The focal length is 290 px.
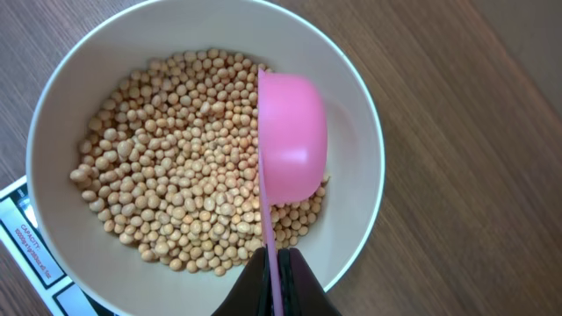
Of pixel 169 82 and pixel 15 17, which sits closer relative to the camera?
pixel 169 82

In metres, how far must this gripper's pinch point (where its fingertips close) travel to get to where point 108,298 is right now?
0.082

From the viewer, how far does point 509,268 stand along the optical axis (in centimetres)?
27.1

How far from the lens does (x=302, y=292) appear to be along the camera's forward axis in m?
0.063

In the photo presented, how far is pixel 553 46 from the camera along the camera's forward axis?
12.86 inches

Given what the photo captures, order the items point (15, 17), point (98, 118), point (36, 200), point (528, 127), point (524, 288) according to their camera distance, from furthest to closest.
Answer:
point (528, 127), point (524, 288), point (15, 17), point (98, 118), point (36, 200)

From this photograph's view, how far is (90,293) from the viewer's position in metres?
0.119

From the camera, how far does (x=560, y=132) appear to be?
311 mm

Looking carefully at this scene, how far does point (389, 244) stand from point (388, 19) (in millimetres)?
224

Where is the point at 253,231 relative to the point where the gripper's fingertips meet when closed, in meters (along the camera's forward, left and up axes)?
(0.079, 0.015, -0.010)

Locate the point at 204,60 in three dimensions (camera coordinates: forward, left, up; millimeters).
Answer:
(181, 47, 62)

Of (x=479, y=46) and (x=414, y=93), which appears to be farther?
(x=479, y=46)

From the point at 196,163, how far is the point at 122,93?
0.193 ft

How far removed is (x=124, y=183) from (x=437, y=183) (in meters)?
0.265

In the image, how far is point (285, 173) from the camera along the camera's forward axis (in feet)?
0.375

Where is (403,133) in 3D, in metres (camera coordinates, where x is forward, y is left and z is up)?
(0.273, -0.121, 0.023)

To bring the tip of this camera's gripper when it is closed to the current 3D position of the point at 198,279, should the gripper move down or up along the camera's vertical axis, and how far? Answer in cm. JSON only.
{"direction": "down", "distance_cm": 3.5}

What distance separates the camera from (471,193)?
277 mm

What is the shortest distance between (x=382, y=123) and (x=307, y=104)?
0.572 ft

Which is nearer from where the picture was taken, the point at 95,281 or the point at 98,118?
the point at 95,281

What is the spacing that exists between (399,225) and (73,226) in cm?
24.3

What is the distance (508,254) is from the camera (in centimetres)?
27.4

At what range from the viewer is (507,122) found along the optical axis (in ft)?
0.982

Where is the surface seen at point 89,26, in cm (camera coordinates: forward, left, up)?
(23.3, 15.6, 10.8)

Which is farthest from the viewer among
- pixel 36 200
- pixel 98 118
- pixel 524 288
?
pixel 524 288

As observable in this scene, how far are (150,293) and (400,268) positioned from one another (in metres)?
0.207

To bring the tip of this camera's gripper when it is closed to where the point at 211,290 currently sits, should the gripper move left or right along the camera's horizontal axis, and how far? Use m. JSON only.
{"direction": "left", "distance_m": 0.036}
